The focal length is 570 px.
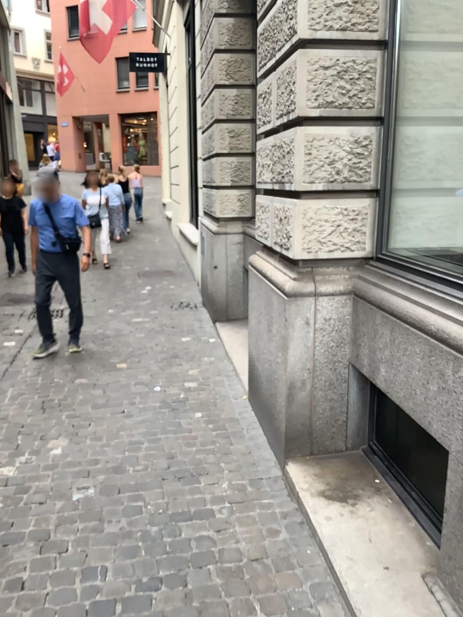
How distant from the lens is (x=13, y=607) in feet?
6.45

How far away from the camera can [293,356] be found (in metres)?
2.76

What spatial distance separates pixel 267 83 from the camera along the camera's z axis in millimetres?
3078

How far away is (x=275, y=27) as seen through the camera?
302 cm

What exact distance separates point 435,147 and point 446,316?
1158mm

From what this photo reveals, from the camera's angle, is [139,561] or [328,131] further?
[328,131]

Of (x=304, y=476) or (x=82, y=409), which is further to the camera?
(x=82, y=409)

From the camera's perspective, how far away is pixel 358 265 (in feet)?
8.58

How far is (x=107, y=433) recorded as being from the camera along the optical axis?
3.42 m

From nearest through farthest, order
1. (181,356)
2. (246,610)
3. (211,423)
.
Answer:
(246,610), (211,423), (181,356)

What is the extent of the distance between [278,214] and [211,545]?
5.42ft

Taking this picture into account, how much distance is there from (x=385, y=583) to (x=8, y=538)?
59.7 inches

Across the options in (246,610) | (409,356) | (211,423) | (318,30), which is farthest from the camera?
(211,423)

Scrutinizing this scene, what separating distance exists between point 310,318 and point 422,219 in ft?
2.42

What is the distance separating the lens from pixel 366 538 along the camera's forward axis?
2238mm

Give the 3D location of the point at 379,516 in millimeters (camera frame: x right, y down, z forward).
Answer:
(609, 856, 2367)

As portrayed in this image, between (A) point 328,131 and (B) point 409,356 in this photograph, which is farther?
(A) point 328,131

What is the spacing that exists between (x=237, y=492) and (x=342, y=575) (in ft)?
2.59

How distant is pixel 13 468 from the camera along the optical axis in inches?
118

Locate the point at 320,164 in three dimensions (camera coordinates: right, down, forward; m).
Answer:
(0.40, -0.65, 2.60)

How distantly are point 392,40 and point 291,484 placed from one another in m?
2.07

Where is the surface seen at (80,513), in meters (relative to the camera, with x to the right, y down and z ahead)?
(-0.68, 0.92, 2.56)

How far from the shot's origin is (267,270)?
313 cm
